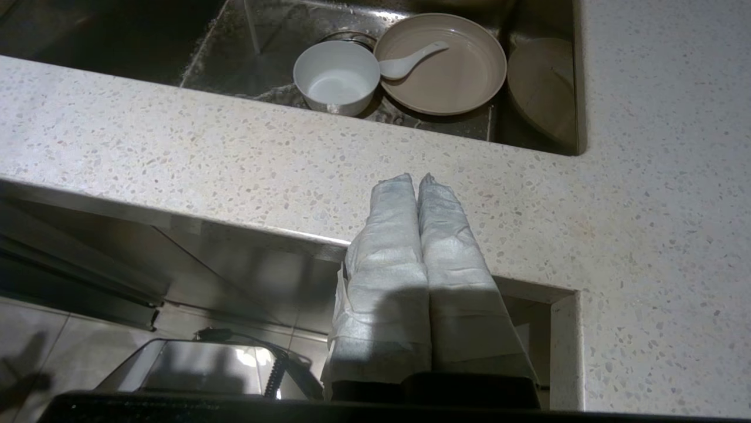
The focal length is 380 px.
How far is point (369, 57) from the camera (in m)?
0.556
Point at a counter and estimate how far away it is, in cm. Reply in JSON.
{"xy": [234, 153], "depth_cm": 27.3}
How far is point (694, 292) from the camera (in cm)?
22.8
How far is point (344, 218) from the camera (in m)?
0.252
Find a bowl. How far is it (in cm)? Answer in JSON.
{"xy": [335, 77], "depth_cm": 57.1}
